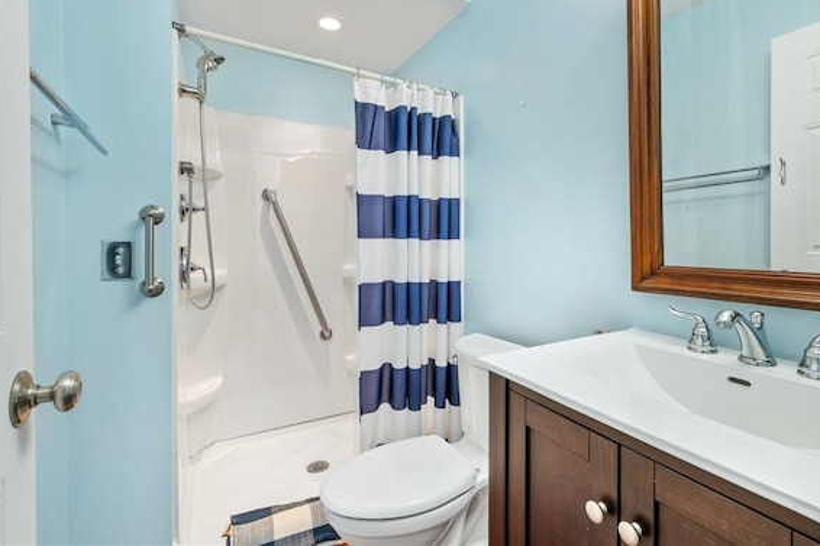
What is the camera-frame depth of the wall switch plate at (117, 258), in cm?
116.1
